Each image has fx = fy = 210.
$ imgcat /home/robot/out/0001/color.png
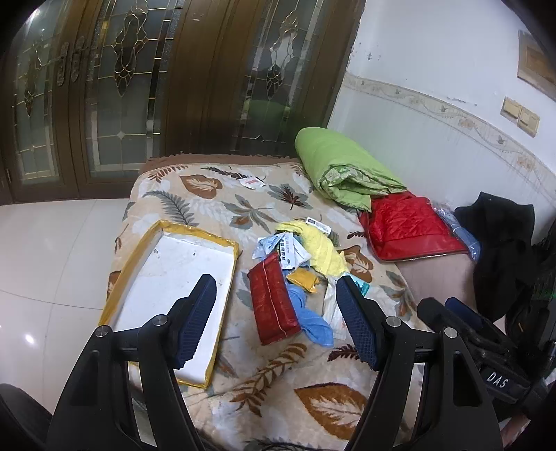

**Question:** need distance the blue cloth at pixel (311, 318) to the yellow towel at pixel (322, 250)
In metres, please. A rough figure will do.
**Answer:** Best guess: 0.17 m.

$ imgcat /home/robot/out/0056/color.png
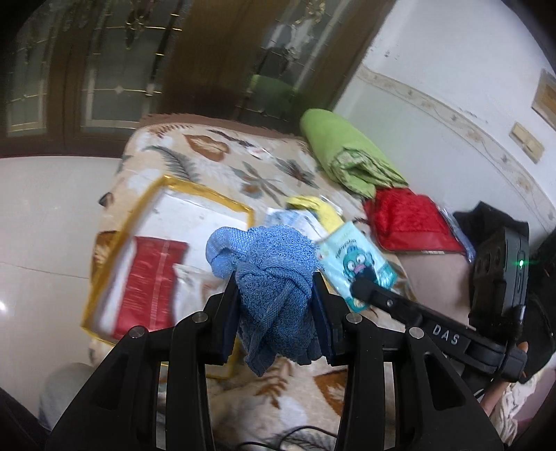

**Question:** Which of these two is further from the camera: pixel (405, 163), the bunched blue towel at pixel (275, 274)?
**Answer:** That would be pixel (405, 163).

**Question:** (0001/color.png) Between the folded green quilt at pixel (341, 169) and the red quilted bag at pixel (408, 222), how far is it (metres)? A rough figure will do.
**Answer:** I get 0.26 m.

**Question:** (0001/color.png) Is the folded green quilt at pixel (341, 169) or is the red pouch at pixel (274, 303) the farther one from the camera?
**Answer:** The folded green quilt is further away.

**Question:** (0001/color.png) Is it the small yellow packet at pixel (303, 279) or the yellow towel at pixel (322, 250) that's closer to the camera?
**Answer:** The small yellow packet, I think.

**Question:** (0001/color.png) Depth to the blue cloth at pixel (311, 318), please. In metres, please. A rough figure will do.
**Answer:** The depth is 0.36 m.

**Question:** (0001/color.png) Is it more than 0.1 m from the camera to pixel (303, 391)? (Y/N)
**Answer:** Y.

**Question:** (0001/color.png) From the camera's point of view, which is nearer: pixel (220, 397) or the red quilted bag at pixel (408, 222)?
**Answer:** Closer: pixel (220, 397)

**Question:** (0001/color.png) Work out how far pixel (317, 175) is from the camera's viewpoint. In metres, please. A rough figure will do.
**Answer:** That's 0.68 m.

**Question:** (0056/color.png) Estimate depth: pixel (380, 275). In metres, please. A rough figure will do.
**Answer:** 0.17 m or so.

